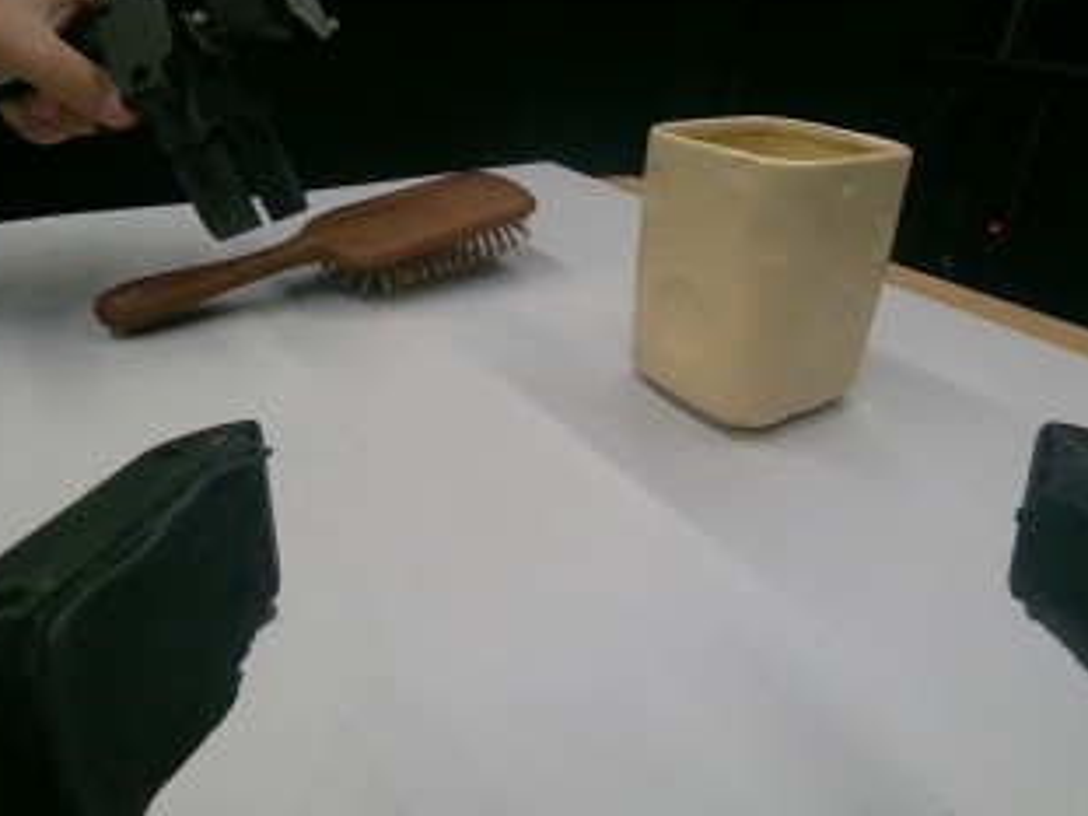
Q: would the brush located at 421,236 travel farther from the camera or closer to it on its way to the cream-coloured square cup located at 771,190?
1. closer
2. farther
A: 1. closer
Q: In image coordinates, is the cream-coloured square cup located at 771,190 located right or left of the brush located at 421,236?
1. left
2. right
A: 2. right
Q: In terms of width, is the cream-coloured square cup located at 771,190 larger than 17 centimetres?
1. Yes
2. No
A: 2. No
